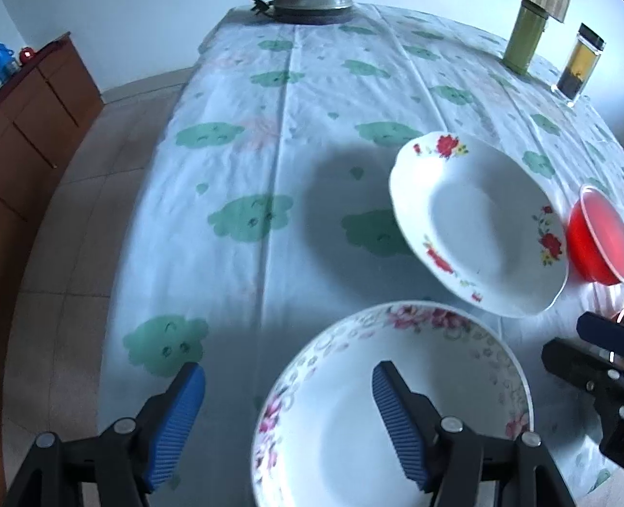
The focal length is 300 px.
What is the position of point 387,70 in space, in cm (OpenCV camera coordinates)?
(10.8, -25.8, 34.7)

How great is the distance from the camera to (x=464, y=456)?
5.6 cm

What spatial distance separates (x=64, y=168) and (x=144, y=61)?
938 millimetres

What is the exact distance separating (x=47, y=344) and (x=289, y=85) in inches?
58.64

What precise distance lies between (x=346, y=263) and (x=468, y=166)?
0.526 feet

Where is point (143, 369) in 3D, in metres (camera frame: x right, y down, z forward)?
(-0.119, 0.080, 0.173)

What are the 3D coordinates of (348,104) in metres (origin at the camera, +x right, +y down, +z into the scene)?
(0.044, -0.169, 0.302)

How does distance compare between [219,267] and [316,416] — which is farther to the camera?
[219,267]

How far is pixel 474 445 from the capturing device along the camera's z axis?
5.9cm

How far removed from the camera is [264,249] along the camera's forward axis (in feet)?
0.712

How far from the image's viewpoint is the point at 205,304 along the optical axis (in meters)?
0.197

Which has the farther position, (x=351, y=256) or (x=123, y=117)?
(x=123, y=117)

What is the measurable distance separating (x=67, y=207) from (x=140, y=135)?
2.019 ft

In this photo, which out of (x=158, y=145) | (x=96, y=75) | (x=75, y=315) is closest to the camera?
(x=158, y=145)

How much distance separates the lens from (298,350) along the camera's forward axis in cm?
18.4

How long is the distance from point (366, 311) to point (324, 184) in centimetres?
12.7

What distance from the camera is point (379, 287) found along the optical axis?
20.4cm

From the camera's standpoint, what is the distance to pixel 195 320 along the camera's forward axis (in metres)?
0.191

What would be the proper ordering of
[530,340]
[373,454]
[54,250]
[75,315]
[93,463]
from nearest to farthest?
[93,463], [373,454], [530,340], [75,315], [54,250]

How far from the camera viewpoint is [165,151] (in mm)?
267

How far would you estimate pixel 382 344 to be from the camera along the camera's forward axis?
0.555 ft

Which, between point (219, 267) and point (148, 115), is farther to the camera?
point (148, 115)

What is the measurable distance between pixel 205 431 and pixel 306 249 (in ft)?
0.480
